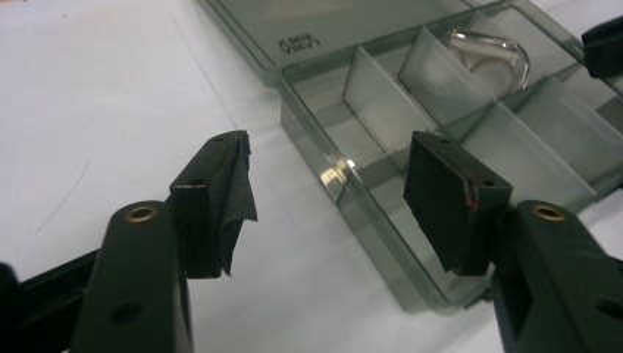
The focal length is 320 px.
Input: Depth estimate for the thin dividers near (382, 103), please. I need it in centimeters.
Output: Roughly 17.5 cm.
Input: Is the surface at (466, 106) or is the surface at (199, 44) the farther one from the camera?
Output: The surface at (199, 44).
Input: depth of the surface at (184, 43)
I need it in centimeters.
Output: Roughly 21.4 cm.
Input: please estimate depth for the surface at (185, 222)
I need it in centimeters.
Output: Roughly 7.7 cm.
